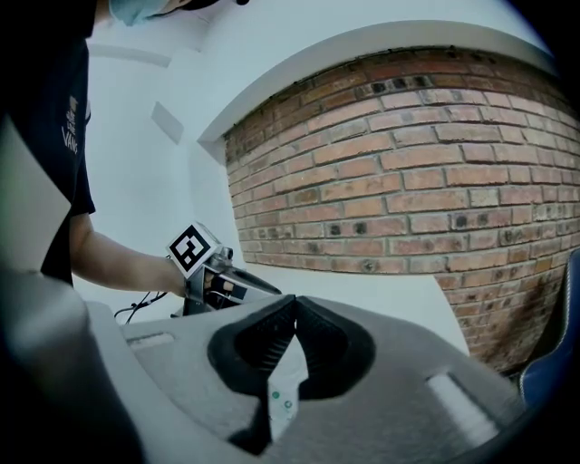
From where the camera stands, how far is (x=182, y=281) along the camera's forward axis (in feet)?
0.593

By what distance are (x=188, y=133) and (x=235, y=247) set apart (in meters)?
0.646

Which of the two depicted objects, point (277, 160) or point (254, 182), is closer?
point (277, 160)

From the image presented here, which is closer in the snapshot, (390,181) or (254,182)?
(390,181)

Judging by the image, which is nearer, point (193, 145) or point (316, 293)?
point (316, 293)

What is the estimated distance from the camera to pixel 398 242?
1.086 ft

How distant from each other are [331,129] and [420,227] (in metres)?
0.389

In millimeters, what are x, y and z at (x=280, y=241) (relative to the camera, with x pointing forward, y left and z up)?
(553, 51, -49)

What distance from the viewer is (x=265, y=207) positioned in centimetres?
56.5

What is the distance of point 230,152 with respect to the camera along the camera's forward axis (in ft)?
2.057

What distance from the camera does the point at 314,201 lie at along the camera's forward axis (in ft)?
1.460

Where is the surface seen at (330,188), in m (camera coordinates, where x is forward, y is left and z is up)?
(0.408, -0.115, 0.126)

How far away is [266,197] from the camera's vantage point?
1.800 ft

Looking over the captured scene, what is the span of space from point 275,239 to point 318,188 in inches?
10.73

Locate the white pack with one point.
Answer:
[282, 381]

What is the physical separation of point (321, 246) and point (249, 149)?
1.717 ft

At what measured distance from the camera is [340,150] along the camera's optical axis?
368 mm

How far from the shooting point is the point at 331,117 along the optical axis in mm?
354
